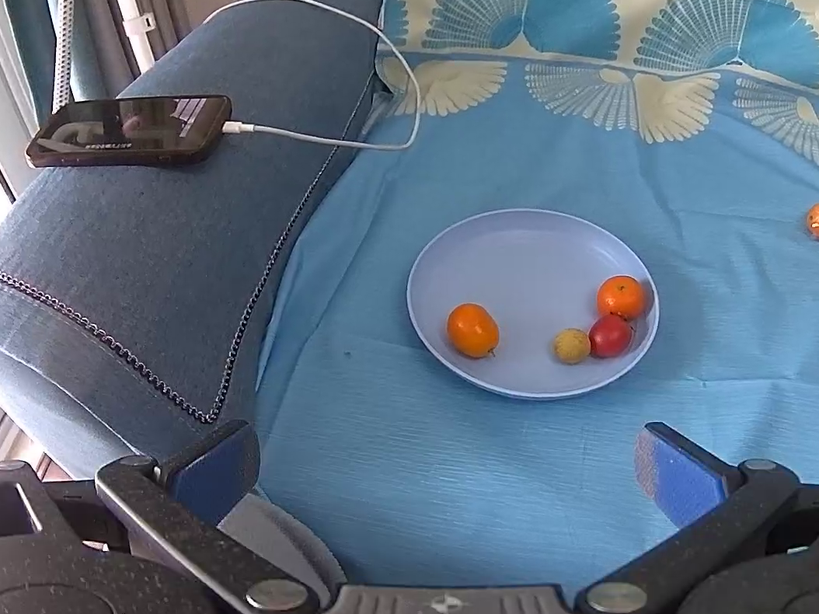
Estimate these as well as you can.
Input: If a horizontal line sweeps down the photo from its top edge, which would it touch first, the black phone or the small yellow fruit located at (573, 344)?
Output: the black phone
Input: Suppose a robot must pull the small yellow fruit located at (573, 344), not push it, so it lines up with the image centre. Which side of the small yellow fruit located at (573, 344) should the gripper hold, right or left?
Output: left
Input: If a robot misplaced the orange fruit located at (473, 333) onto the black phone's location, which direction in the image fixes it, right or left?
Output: right
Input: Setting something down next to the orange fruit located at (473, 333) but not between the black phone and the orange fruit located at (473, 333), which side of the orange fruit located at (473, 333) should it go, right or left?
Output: right
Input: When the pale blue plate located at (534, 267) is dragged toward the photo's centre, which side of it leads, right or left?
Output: left
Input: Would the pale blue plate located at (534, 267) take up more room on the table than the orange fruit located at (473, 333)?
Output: yes
